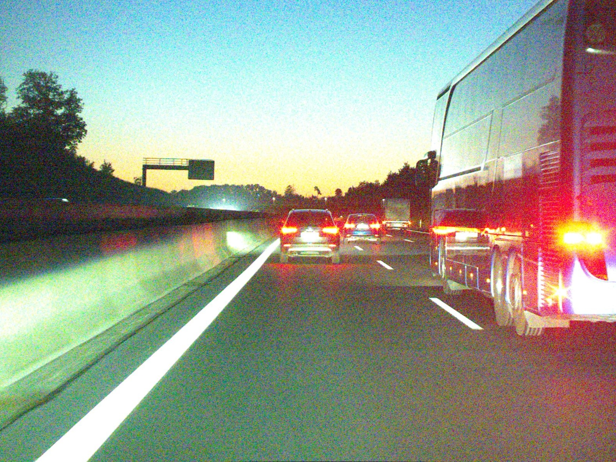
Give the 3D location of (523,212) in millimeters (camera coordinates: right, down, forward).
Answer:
(2631, -220, 16110)

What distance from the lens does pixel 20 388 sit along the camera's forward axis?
11146 mm

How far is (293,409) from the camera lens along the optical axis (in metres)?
9.93

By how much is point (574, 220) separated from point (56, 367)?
5303mm

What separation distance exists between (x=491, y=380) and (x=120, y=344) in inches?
190

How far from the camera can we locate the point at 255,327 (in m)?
16.7

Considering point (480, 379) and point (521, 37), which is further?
point (521, 37)

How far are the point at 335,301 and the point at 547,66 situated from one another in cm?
784

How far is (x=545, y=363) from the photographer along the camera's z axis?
42.8 feet

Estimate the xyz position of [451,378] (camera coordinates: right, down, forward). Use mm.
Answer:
(1304, 1325, 11947)

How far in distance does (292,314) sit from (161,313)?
6.29 ft

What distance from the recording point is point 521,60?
16674 mm

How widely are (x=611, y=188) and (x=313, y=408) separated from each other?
362 centimetres

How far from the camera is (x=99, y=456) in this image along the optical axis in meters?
8.02

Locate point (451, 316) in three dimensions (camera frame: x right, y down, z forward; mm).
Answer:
(2038, 1208, 18734)

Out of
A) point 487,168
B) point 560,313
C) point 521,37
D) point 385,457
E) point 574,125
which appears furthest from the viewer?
point 487,168

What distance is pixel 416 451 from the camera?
27.0 ft

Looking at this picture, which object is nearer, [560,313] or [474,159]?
[560,313]

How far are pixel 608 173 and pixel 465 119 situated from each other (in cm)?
1077

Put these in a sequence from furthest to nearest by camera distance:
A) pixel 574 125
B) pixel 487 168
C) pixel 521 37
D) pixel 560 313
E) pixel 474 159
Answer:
1. pixel 474 159
2. pixel 487 168
3. pixel 521 37
4. pixel 560 313
5. pixel 574 125

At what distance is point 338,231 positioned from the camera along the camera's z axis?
3662 centimetres

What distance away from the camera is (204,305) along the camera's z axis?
805 inches

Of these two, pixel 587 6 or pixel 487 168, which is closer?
pixel 587 6
